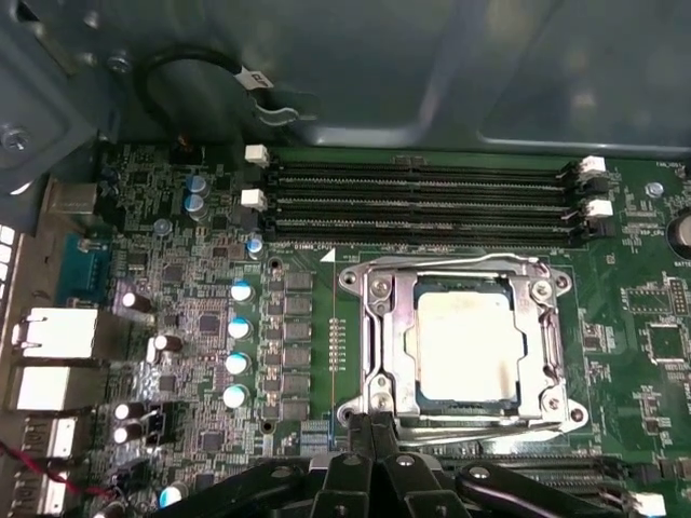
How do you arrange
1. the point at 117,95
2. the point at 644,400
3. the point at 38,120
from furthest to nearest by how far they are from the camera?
the point at 644,400, the point at 117,95, the point at 38,120

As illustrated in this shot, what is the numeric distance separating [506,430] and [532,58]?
0.141 metres

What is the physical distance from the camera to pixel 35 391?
14.2cm

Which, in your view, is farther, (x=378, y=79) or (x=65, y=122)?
(x=378, y=79)

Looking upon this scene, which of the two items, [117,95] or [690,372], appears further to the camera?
[690,372]

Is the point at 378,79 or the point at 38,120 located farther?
the point at 378,79

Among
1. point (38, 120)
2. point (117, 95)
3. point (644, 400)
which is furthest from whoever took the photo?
point (644, 400)

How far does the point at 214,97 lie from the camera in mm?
169

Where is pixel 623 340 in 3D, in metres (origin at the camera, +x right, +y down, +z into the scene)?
(0.123, 0.033, 0.186)

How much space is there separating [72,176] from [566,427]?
0.227 metres

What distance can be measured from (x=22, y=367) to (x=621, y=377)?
23.2 centimetres

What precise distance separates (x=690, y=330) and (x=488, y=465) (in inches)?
5.69

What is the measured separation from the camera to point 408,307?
0.584 ft

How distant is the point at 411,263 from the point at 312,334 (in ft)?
0.170

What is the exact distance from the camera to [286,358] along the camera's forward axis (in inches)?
6.71

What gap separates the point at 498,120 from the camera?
0.601 feet

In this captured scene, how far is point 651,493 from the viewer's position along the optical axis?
159 mm

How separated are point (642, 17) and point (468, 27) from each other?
5.2 cm

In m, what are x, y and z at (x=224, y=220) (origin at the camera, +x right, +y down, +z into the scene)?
(-0.053, -0.020, 0.189)

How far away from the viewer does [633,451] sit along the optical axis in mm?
174

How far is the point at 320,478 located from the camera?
0.105 meters

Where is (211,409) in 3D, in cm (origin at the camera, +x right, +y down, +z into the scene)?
(-5.3, 5.8, 17.0)

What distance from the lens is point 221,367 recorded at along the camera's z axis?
174 millimetres
